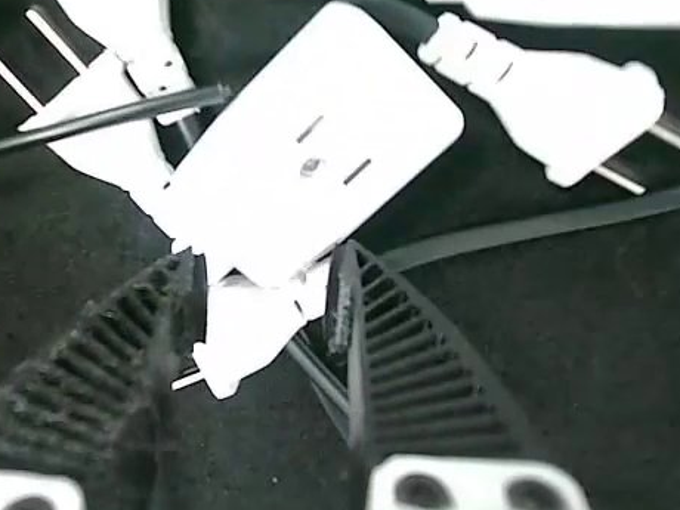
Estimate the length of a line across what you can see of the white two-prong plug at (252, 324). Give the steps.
Physical size: about 1.9 cm
Opposite edges: (214, 284), (279, 353)
Apparent size = sqrt((279 - 214)^2 + (353 - 284)^2) = 95 px
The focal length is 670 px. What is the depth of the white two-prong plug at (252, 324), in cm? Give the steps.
Depth = focal length * physical size / apparent size = 670 * 1.9 / 95 = 13.4 cm
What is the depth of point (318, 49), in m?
0.11
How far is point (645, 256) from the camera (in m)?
0.13
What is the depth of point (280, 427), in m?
0.15
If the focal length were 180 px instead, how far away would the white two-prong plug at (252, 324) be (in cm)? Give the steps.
Depth = focal length * physical size / apparent size = 180 * 1.9 / 95 = 3.6 cm
